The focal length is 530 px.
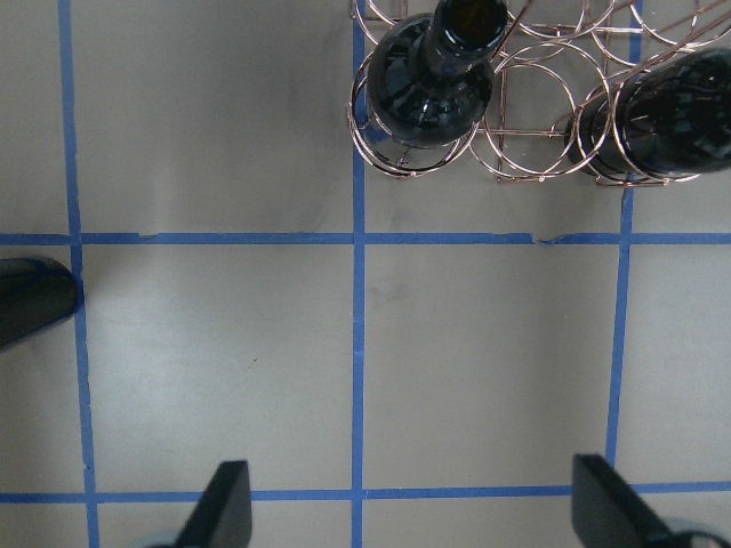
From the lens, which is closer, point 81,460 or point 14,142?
point 14,142

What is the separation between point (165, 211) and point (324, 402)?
0.721 ft

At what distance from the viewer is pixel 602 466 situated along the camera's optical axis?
0.443ft

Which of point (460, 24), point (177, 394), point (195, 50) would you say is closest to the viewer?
point (460, 24)

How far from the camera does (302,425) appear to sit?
483 mm

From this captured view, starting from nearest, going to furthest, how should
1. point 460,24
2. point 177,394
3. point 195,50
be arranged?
1. point 460,24
2. point 195,50
3. point 177,394

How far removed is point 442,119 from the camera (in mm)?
285

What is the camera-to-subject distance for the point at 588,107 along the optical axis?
0.411 meters

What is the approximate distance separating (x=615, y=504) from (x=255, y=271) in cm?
38.3

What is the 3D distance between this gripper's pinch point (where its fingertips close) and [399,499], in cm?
37.0

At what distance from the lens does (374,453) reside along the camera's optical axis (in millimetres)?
489

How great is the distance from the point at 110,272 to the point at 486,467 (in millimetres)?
383

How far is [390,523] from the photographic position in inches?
19.59

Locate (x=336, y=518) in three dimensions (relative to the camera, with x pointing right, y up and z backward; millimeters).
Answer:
(-34, -233, -495)

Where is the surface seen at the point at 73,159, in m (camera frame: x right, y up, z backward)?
(-0.254, 0.095, -0.447)

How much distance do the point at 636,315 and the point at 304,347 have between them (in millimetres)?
303

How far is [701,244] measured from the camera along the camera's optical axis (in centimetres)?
47.5

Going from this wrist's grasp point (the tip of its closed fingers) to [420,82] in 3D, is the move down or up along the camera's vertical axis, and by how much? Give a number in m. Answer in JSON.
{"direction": "up", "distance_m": 0.155}

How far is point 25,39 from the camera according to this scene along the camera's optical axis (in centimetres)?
43.3

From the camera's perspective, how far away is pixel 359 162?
456mm

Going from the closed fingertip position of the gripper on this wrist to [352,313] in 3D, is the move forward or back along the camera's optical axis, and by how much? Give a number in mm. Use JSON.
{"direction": "forward", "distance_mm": 312}

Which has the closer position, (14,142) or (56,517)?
(14,142)

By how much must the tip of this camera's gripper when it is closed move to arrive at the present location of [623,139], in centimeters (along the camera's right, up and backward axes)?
(15.5, 14.7, -19.0)

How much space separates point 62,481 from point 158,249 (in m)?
0.235

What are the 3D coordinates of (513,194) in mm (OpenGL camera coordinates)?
(124, 67, -463)

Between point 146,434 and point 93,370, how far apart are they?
0.075 m

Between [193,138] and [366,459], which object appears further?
[366,459]
